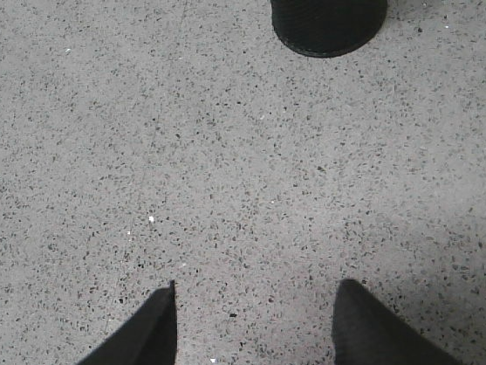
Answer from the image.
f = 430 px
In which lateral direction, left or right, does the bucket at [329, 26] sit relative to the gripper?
The side of the gripper that the bucket at [329, 26] is on is the right.
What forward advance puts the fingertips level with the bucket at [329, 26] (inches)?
Looking down the gripper's axis, the fingertips are behind the bucket at [329, 26] by 8 in.
